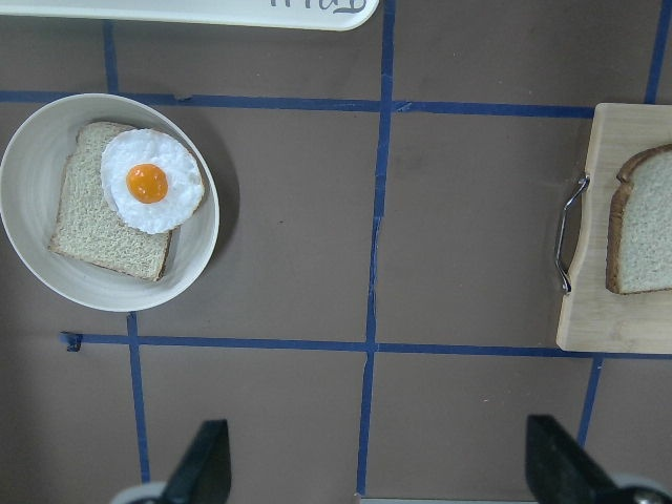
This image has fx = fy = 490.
**Question:** Is the target, the bread near x=641, y=212, left or right of where the fingers are?
**Answer:** Right, that's it.

**Question:** if the hand moves 20 centimeters straight ahead, does it still fall short of the bread near x=641, y=212
(yes/no)
**Answer:** Yes.

**Question:** Up or down, and how much, to bring the fingers in line with the bread near x=641, y=212 in the wrist camera picture?
**Answer:** Shift 6.2 centimeters up to line up.

